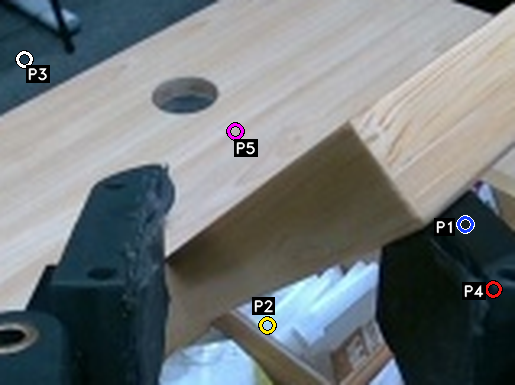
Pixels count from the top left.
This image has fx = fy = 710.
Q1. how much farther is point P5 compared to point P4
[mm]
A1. 421mm

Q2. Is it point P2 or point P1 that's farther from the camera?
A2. point P2

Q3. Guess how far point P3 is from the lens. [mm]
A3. 1837mm

